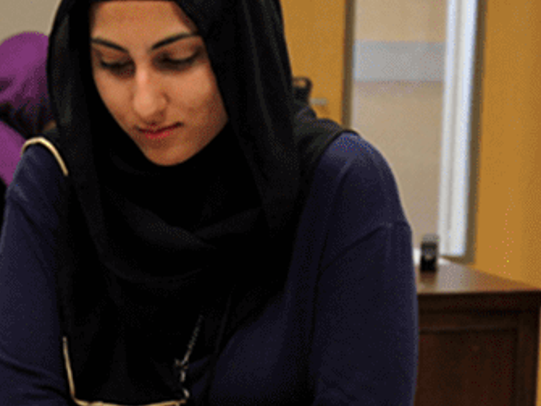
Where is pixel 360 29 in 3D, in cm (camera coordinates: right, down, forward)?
(29, -58, 517)

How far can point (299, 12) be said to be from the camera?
5.08 meters

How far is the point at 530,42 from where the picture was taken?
17.3 feet

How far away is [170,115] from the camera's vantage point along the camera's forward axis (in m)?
1.68

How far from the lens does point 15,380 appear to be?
1.67 meters

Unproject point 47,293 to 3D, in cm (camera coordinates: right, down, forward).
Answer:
(-26, 10, 171)

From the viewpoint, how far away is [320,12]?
16.7 ft

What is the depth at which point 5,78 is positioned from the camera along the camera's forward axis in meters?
3.96

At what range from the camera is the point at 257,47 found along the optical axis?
5.54 feet

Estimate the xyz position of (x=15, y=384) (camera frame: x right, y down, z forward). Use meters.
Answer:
(-0.29, 0.20, 1.67)

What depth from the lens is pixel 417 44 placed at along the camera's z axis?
5234 millimetres

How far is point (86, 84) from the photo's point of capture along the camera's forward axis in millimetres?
1763
